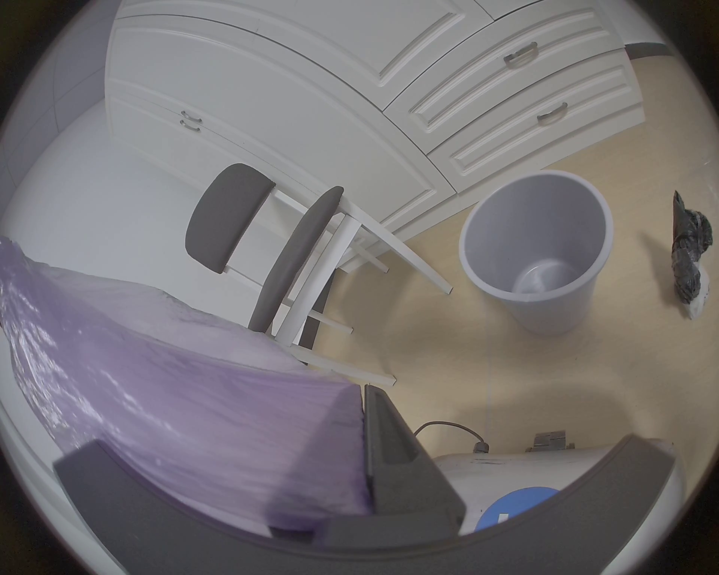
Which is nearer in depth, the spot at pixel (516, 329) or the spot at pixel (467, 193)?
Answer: spot at pixel (516, 329)
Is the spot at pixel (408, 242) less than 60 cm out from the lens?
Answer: no
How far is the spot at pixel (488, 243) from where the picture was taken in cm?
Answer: 31.9
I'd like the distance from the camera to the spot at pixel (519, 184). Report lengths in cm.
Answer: 24.4
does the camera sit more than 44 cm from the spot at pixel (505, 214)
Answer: no
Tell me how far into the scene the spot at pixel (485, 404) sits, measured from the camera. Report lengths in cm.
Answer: 33.6
